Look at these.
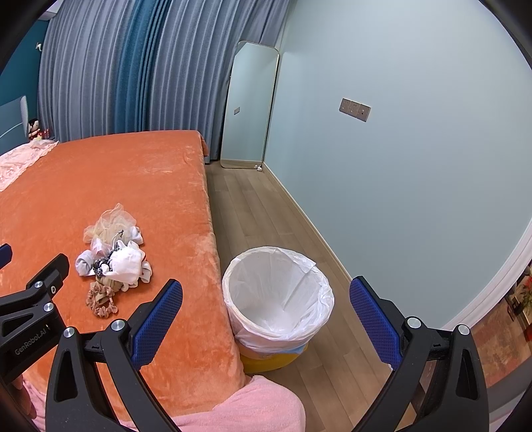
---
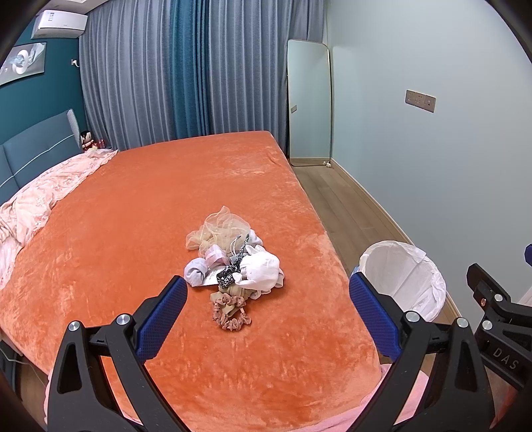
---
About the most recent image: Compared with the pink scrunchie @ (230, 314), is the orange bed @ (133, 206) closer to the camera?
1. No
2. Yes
1.

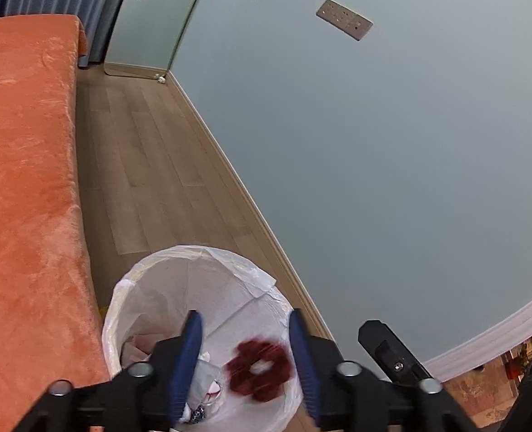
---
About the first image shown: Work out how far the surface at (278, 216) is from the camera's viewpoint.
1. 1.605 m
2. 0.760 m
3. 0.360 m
1.

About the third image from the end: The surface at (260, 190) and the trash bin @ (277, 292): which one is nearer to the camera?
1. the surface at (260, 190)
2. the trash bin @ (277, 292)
2.

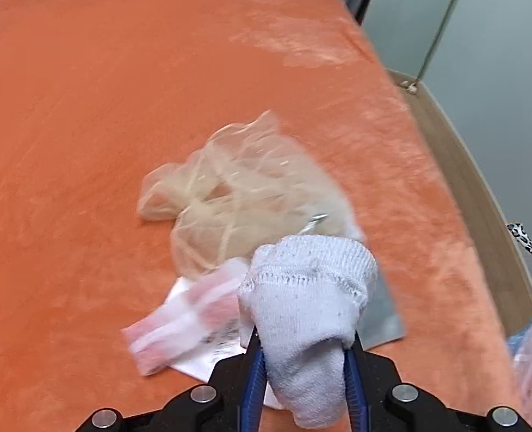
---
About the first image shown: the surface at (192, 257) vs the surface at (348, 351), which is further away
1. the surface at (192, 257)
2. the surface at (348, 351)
2.

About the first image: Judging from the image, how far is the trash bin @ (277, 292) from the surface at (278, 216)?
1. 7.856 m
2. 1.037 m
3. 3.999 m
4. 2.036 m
2.

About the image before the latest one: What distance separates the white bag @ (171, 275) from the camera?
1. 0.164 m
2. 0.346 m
2.

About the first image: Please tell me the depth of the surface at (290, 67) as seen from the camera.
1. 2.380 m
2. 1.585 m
2.

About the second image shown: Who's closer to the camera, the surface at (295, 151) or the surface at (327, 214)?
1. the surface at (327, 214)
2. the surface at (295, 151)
1.

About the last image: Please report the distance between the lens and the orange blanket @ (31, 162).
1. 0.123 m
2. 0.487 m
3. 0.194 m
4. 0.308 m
4.

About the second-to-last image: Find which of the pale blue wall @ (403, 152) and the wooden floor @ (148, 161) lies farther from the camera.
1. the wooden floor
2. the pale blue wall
1.

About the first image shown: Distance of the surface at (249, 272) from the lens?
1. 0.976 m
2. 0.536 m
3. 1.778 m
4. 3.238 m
2.

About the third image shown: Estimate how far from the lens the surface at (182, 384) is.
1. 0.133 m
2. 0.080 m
2.

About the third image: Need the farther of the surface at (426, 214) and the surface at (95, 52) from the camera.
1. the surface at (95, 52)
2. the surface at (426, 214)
1.

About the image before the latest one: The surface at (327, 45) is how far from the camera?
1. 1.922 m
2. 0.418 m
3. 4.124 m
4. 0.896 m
4.

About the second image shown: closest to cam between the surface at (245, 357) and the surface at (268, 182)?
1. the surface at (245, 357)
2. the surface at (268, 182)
1.

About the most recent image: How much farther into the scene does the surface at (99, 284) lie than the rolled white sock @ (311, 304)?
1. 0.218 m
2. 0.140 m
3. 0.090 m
2.

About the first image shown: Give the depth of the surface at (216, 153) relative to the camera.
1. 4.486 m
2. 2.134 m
2.

